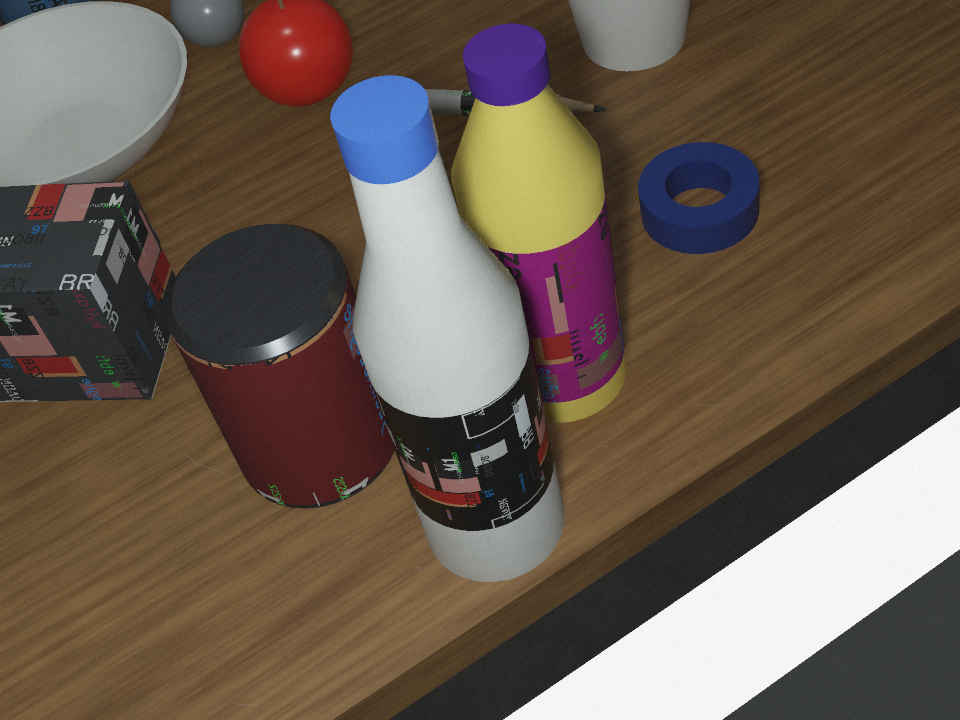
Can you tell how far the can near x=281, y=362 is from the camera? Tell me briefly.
53.5 centimetres from the camera.
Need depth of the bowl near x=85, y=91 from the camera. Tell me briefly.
Looks like 82.1 centimetres.
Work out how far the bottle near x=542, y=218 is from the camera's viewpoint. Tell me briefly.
Around 52.4 centimetres.
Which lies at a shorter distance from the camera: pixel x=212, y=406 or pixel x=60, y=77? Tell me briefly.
Pixel x=212, y=406 is nearer the lens.
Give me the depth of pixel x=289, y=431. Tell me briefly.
Approximately 56.6 centimetres.
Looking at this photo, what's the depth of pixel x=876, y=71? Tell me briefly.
About 73.3 centimetres.
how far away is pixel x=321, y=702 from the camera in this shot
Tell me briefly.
Approximately 55.5 centimetres.
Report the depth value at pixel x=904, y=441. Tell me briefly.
Depth: 161.8 centimetres.
